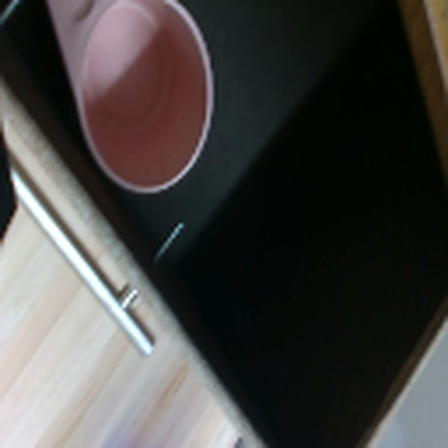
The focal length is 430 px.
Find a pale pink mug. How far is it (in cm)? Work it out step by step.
Pixel: (145, 92)
Edges: (79, 102), (207, 67)
Size in the image = √((207 − 79)² + (102 − 67)²) = 133 px
Real size ≈ 8.0 cm
Distance = focal length × real size ÷ size in the image = 430 × 8.0 ÷ 133 = 25.9 cm
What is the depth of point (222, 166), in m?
0.346
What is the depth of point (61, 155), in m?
0.173
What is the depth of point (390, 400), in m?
0.272
